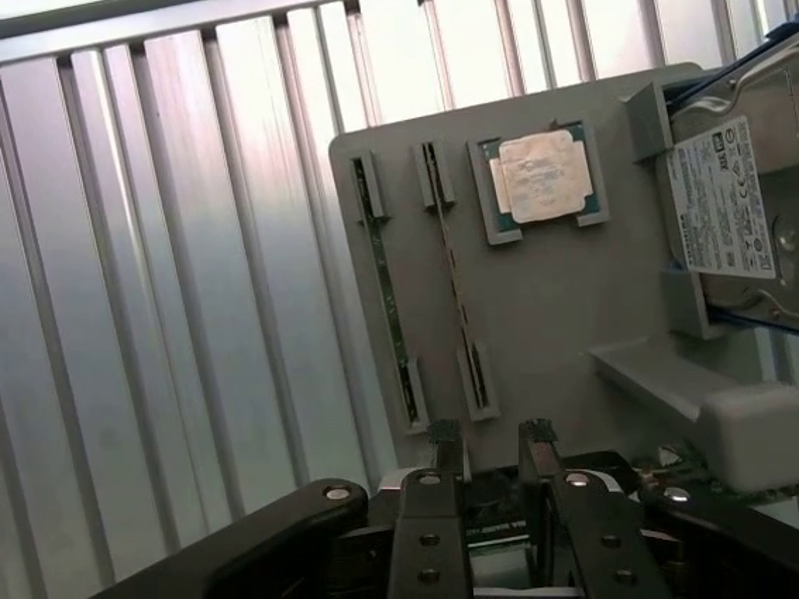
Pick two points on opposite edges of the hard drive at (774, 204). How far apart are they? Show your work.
Real span: about 10.0 cm
Opposite edges: (751, 59), (795, 329)
Span in pixels = sqrt((795 - 751)^2 + (329 - 59)^2) = 274 px
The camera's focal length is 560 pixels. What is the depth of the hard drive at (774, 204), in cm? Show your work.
Distance = focal length * real span / span in pixels = 560 * 10.0 / 274 = 20.4 cm
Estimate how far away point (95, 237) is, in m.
0.303
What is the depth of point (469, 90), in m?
0.304
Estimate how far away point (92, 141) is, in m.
0.302
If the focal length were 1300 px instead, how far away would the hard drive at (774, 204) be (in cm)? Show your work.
Distance = focal length * real span / span in pixels = 1300 * 10.0 / 274 = 47.4 cm
